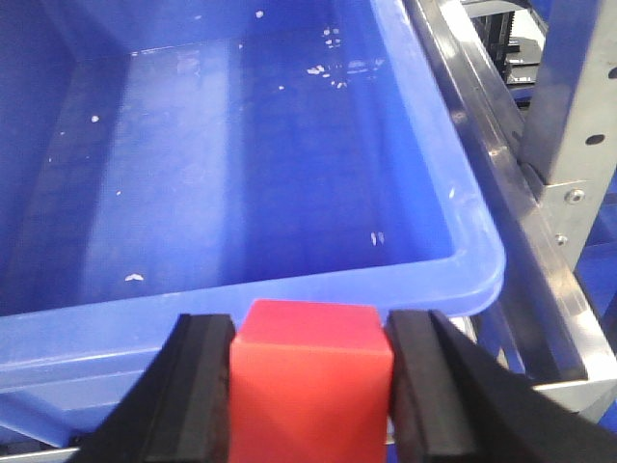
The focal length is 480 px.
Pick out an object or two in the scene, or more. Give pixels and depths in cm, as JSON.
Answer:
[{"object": "shelf", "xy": [578, 124], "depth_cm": 31.6}, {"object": "red block", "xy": [310, 390], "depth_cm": 9.7}]

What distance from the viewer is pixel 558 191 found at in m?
0.355

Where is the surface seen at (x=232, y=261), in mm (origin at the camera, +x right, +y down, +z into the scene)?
(-60, 37, 384)

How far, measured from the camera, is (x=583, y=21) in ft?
0.910

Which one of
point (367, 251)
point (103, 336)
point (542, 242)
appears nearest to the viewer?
point (103, 336)

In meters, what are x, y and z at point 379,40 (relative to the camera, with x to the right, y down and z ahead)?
(0.041, -0.101, 0.276)

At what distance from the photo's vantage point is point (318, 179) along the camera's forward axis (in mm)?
426

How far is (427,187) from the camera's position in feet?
0.684

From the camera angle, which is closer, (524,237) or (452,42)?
(524,237)

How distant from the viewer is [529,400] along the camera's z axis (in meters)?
0.074

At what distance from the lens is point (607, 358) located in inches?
11.23

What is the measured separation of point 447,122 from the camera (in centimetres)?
21.7

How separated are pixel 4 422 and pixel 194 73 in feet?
1.302

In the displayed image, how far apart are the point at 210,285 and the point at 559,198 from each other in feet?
0.896

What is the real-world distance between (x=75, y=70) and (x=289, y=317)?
56.0 centimetres

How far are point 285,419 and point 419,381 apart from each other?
3.0 centimetres

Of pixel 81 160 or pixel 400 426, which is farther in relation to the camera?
pixel 81 160

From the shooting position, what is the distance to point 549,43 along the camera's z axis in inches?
12.48
